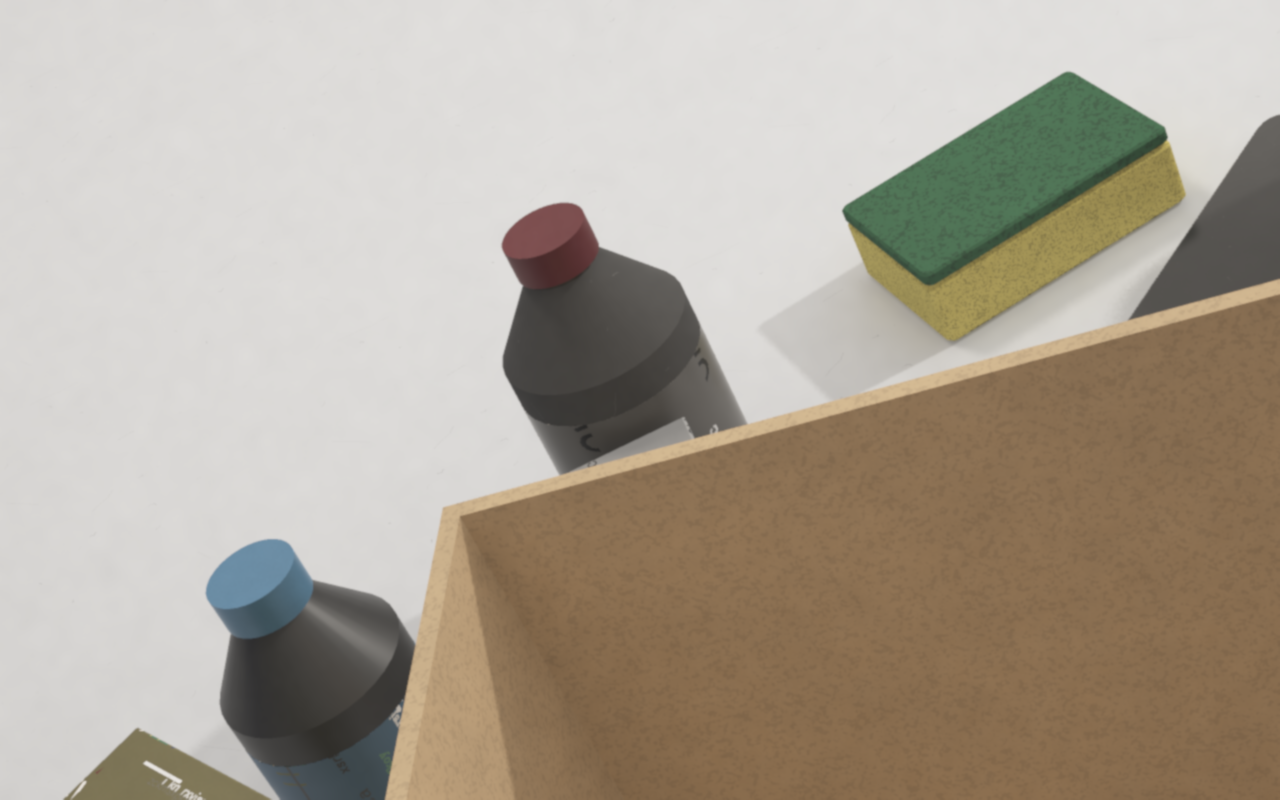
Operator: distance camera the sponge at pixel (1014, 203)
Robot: It's about 90.7 cm away.
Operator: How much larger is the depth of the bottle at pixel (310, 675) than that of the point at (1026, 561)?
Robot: Around 17.7 cm, I think.
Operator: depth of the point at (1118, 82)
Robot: Looks like 100.7 cm.
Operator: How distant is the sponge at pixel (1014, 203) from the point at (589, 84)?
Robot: About 33.8 cm.
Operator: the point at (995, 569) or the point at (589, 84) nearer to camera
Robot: The point at (995, 569) is nearer the lens.
